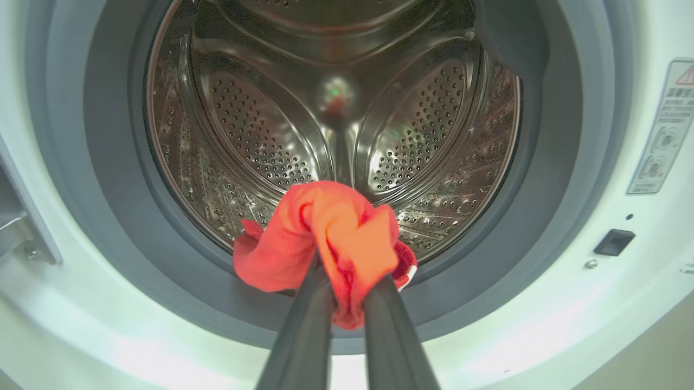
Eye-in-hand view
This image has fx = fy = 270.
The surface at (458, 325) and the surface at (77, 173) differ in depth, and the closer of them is the surface at (77, 173).
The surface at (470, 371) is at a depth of 26 cm.
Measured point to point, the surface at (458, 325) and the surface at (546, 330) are 7 cm apart.
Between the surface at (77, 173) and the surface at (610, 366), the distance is 43 cm.
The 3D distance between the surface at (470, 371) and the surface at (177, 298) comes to 29 cm.
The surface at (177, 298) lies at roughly 22 cm from the camera.
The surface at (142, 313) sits 22 cm from the camera.
